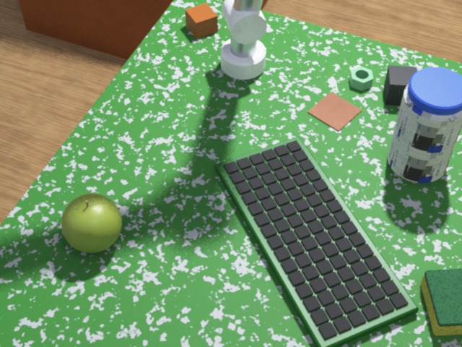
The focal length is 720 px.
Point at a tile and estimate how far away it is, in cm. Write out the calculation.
Position in the image: (334, 111)
Opposite edges: (319, 101), (350, 121)
Size in the image = sqrt((350 - 319)^2 + (121 - 101)^2) = 37 px
Actual size ≈ 5.7 cm
Depth = focal length * actual size / size in the image = 720 * 5.7 / 37 = 110.9 cm
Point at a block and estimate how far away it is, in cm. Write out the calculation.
Position in the image: (397, 83)
Opposite edges: (394, 104), (403, 66)
Size in the image = sqrt((403 - 394)^2 + (104 - 66)^2) = 39 px
Actual size ≈ 5.7 cm
Depth = focal length * actual size / size in the image = 720 * 5.7 / 39 = 105.2 cm
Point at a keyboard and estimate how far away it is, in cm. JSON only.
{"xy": [314, 244], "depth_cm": 89.3}
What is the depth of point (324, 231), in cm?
90.6
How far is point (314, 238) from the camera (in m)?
0.903
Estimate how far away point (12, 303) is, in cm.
85.7
